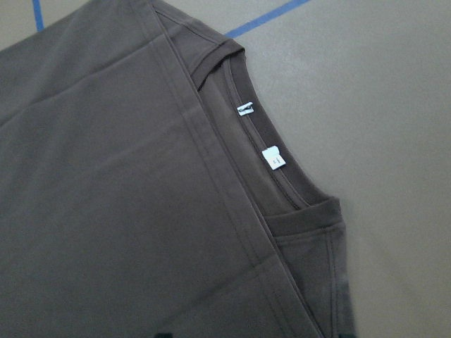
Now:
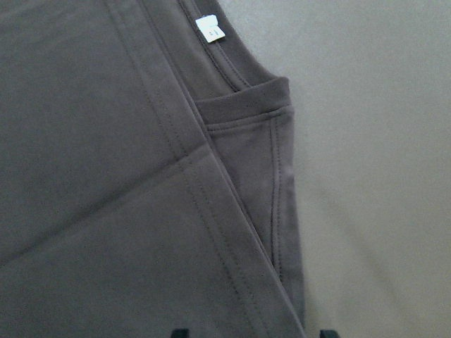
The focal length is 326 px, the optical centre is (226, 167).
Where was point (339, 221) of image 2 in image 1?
[389, 323]
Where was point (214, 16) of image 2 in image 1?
[276, 147]
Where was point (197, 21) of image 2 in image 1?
[263, 152]
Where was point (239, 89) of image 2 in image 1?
[300, 207]
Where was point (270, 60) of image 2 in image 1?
[323, 182]
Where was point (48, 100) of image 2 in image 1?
[157, 218]
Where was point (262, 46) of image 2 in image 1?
[316, 169]
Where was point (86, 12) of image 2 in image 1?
[181, 147]
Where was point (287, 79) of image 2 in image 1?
[338, 199]
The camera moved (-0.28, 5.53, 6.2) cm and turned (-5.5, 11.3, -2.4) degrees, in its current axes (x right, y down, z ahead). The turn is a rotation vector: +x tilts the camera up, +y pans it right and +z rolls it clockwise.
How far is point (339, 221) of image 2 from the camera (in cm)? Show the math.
Match in image 1: (389, 323)
Lens distortion: small
With the camera's turn undone = (389, 323) rotated by (5.5, -11.3, 2.4) degrees = (305, 281)
Disparity in y = 281 − 221 = 60 px
Pixels from centre = 281 − 167 = 114 px
Depth = (focal length × move down − pixels from centre × move ahead) ÷ disparity = (326 × 5.53 − 114 × 6.2) ÷ 60 = (1802.78 − 706.8) ÷ 60 = 1095.98 ÷ 60 = 18.3 cm
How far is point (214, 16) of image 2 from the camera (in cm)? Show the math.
Match in image 1: (276, 147)
Lens distortion: small
With the camera's turn undone = (276, 147) rotated by (5.5, -11.3, 2.4) degrees = (213, 116)
Disparity in y = 116 − 16 = 100 px
Pixels from centre = 116 − 167 = -51 px
Depth = (focal length × move down − pixels from centre × move ahead) ÷ disparity = (326 × 5.53 − (-51) × 6.2) ÷ 100 = (1802.78 − (-316.2)) ÷ 100 = 2118.98 ÷ 100 = 21.2 cm
